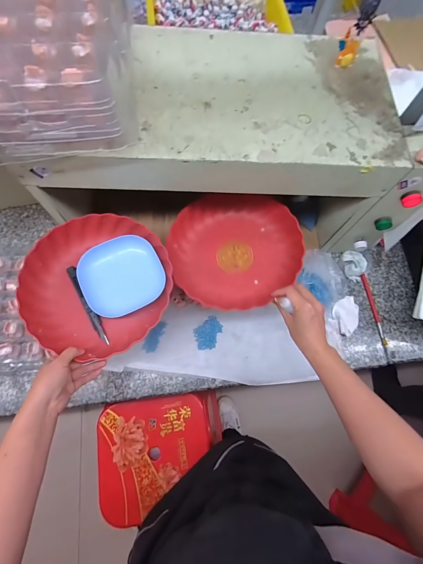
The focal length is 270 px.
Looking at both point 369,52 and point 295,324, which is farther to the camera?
point 369,52

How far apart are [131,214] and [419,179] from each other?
0.561m

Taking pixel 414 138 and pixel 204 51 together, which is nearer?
pixel 414 138

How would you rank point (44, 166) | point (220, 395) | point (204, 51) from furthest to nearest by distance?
point (220, 395) → point (204, 51) → point (44, 166)

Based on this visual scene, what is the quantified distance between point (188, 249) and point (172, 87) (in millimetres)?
269

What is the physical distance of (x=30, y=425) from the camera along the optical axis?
1.040 feet

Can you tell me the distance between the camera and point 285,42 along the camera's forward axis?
0.472 m

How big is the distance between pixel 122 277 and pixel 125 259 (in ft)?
0.119

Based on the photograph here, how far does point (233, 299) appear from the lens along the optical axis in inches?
20.14

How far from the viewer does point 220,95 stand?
42.0 cm

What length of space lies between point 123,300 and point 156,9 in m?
0.986

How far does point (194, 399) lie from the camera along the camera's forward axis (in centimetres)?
77.4

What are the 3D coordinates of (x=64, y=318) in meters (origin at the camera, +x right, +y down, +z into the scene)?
(-0.252, 0.062, 0.465)

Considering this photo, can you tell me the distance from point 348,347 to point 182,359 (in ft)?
1.180

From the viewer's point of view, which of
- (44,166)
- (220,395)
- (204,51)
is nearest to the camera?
(44,166)

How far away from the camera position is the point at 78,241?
1.648ft

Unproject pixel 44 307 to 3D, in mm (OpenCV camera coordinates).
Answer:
(-279, 42, 453)

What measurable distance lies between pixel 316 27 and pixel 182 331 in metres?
0.830

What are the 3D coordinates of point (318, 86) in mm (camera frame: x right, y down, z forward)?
(173, -316, 438)

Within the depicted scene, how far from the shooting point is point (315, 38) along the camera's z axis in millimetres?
483

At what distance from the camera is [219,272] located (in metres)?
0.536

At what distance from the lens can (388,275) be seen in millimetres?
663

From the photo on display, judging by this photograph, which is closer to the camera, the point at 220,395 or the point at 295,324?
the point at 295,324
